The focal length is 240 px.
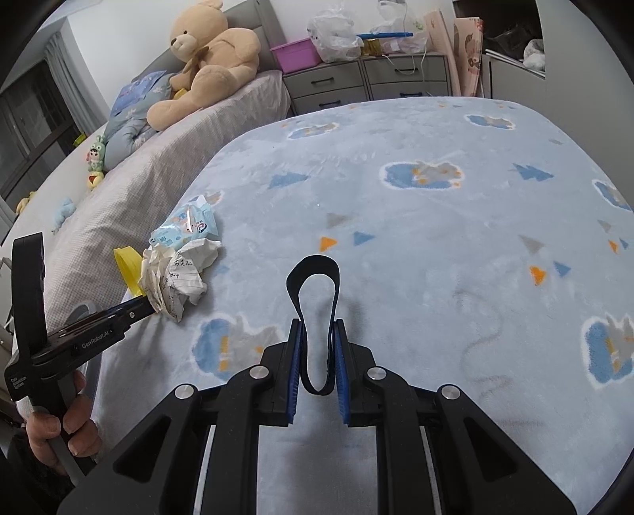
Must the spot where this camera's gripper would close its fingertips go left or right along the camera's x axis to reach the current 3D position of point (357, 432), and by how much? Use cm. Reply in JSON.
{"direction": "right", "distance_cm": 2.1}

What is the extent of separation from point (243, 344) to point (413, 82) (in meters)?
1.44

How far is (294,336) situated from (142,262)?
0.580 ft

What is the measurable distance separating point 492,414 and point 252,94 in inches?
48.93

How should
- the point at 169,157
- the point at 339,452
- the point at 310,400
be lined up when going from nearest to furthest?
1. the point at 339,452
2. the point at 310,400
3. the point at 169,157

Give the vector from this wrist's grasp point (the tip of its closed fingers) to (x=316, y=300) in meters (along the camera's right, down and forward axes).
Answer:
(-0.002, -0.012, 0.039)

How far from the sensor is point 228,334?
0.563 ft

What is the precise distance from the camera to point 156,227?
0.54 metres

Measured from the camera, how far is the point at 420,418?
0.06 meters

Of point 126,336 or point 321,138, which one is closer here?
point 126,336

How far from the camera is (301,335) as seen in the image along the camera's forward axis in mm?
110

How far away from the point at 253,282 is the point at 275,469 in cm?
14.3

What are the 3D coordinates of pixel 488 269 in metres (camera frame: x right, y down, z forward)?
(0.119, 0.002, 0.140)

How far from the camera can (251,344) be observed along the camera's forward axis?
0.16m

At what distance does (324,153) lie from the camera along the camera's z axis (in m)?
0.30

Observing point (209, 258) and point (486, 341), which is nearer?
point (486, 341)

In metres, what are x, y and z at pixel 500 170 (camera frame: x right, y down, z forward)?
(0.195, -0.101, 0.190)

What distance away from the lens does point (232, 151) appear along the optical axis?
0.42 meters

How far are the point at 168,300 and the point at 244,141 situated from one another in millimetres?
385

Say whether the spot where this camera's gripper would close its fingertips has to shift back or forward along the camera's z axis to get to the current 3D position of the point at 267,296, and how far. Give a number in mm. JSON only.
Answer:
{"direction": "forward", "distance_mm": 54}

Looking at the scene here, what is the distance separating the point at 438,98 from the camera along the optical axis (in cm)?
34.8

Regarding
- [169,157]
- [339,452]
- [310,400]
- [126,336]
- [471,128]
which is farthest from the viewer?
[169,157]

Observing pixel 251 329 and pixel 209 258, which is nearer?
pixel 251 329

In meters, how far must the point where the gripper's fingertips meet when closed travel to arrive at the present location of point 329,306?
0.04

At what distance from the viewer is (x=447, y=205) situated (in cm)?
18.4

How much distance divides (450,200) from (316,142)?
0.22 meters

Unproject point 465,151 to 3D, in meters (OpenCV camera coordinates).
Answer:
(0.174, -0.134, 0.224)
